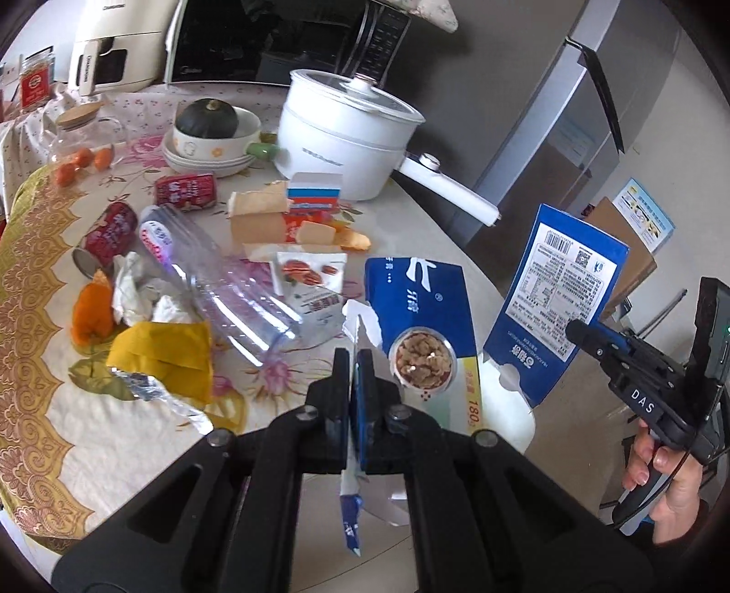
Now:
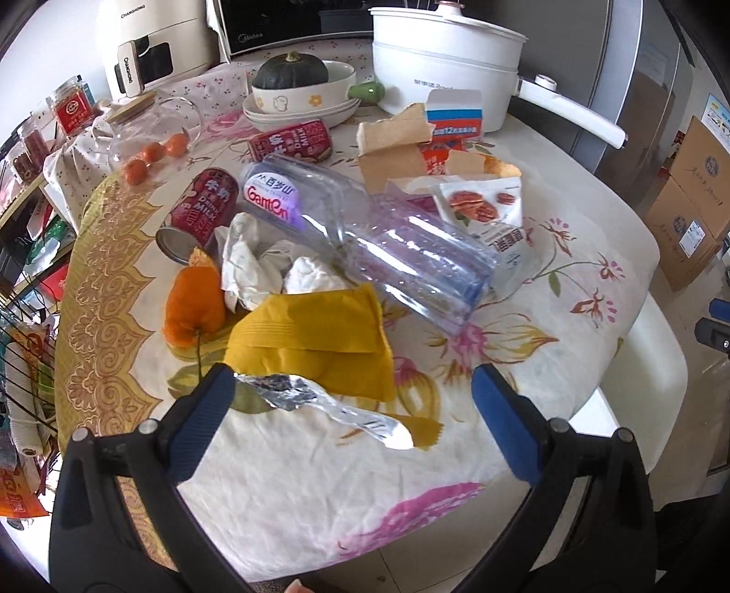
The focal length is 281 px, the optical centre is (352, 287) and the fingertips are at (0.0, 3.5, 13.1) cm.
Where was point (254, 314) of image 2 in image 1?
[129, 330]
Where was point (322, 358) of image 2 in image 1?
[167, 367]
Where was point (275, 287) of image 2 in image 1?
[147, 313]
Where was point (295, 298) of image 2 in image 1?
[155, 325]
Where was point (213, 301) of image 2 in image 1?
[105, 315]
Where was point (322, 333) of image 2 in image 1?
[169, 351]
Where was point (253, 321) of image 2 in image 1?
[128, 335]
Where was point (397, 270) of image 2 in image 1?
[225, 316]
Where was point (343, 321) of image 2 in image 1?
[183, 345]
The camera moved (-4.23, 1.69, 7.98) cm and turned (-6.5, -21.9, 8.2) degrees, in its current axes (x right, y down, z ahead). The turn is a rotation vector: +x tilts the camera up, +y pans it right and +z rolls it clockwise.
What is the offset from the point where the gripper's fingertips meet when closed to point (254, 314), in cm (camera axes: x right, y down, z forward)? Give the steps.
Same point in image 1: (129, 330)
Lens distortion: too large to triangulate
Depth ≈ 14.2 cm
Right of the camera ≈ -5.2 cm
Down from the camera ≈ 1.4 cm
Offset = (right, down, depth) - fingertips = (-5.2, 1.4, 14.2) - (0.0, 3.5, 13.1) = (-5.2, -2.1, 1.1) cm
Between the fingers? no
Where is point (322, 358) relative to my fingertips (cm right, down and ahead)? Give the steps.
Same point in image 1: (167, 367)
Lens distortion: too large to triangulate
Depth ≈ 14.3 cm
Right of the camera = (x - centre x) · depth / focal length = (322 - 352) · 14.3 / 281 = -1.5 cm
Down from the camera = (y - centre y) · depth / focal length = (358 - 287) · 14.3 / 281 = 3.6 cm
Offset = (right, down, depth) - fingertips = (-1.5, 3.6, 14.3) - (0.0, 3.5, 13.1) = (-1.5, 0.1, 1.2) cm
Between the fingers? maybe
